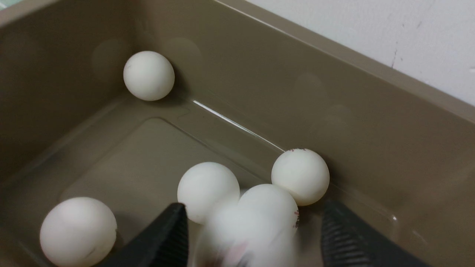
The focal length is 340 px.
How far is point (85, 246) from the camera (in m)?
0.182
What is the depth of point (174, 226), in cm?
9.7
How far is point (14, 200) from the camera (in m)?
0.226
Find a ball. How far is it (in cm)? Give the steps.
Position in the image: (149, 74)
Edges: (140, 52), (156, 100)
Size in pixels = √((156 - 140)² + (100 - 52)²) = 51 px
True size ≈ 4.0 cm
Distance = focal length × true size / size in pixels = 340 × 4.0 / 51 = 26.7 cm
